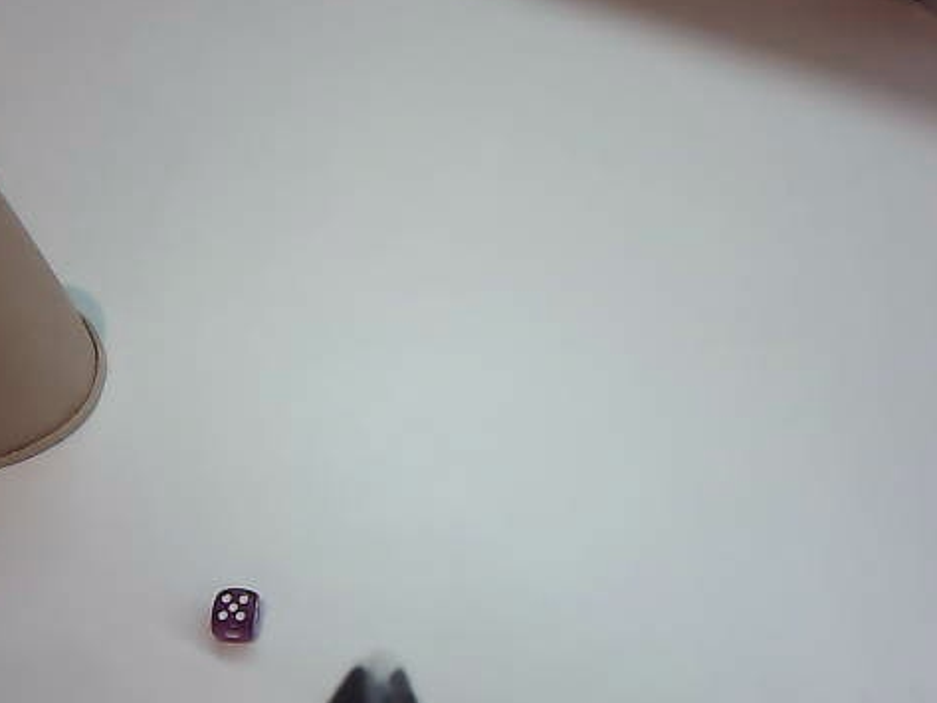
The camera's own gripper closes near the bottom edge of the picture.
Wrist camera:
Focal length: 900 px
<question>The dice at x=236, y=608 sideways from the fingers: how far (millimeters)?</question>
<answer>left by 58 mm</answer>
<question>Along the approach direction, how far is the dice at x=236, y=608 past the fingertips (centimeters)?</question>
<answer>11.5 cm</answer>
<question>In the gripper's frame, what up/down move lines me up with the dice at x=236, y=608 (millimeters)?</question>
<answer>down by 125 mm</answer>
